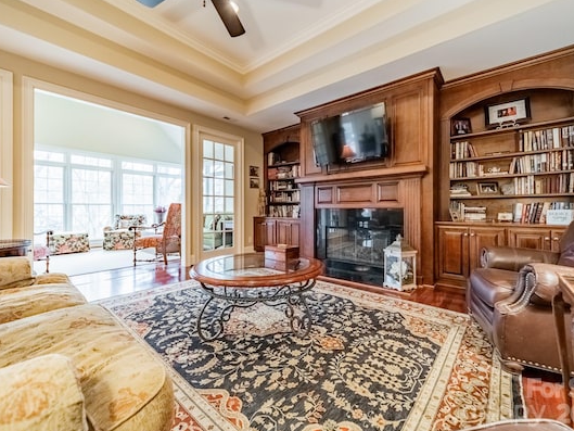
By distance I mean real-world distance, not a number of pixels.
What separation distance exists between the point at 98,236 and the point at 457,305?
25.8ft

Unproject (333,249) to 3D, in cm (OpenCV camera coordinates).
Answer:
(75, 53, 431)

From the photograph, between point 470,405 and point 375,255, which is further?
point 375,255

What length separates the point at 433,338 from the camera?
197 cm

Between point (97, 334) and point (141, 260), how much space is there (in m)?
4.57

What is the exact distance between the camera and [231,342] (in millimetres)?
1953

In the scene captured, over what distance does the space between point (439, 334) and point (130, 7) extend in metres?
4.17

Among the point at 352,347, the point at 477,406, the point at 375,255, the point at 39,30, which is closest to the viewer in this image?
the point at 477,406

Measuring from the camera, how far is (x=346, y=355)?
176 cm

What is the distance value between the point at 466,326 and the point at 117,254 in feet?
20.9

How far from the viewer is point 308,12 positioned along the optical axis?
287 centimetres

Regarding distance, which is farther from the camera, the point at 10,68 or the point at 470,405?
the point at 10,68

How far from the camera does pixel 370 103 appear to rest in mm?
3761

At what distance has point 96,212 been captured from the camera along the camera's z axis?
712cm

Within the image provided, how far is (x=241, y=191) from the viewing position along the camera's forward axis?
5.42 m

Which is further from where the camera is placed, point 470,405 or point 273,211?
point 273,211

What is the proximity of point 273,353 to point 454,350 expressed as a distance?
3.91 ft

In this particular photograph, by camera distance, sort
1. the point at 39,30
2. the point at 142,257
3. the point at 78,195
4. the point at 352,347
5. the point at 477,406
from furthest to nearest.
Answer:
the point at 78,195 → the point at 142,257 → the point at 39,30 → the point at 352,347 → the point at 477,406

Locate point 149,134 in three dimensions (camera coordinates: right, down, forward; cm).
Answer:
(-398, -237, 789)

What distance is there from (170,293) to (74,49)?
8.98 ft

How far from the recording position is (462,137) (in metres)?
3.35

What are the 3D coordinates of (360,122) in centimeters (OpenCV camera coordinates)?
(101, -127, 364)

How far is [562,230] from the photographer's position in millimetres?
2602
